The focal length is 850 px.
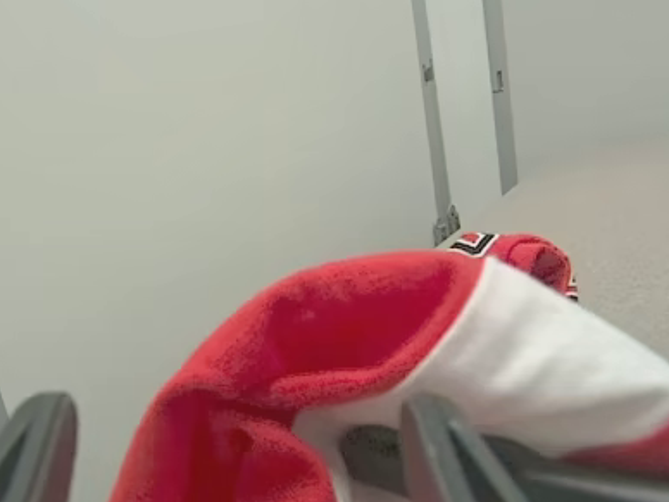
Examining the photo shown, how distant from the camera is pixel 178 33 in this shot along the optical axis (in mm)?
961

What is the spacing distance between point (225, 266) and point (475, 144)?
0.591 m

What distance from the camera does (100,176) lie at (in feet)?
2.813

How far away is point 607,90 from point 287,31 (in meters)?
0.488

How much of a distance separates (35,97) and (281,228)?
0.427 meters

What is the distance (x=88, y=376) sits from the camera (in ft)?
2.757

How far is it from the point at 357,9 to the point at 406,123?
21.9 cm

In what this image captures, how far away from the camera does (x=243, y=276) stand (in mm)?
1065

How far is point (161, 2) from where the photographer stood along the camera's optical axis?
935 mm

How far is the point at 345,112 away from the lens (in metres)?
1.274

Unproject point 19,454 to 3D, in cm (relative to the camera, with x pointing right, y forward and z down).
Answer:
(-3.4, 8.7, 2.2)

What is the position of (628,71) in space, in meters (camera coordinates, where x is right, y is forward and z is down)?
(0.416, 1.273, -0.251)

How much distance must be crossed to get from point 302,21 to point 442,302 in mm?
1090

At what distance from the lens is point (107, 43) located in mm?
867

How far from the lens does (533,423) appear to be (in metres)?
0.127

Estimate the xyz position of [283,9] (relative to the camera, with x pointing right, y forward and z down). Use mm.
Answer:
(-67, 1135, -310)

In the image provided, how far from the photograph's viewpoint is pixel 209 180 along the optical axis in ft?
3.317

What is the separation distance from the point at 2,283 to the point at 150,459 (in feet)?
2.264
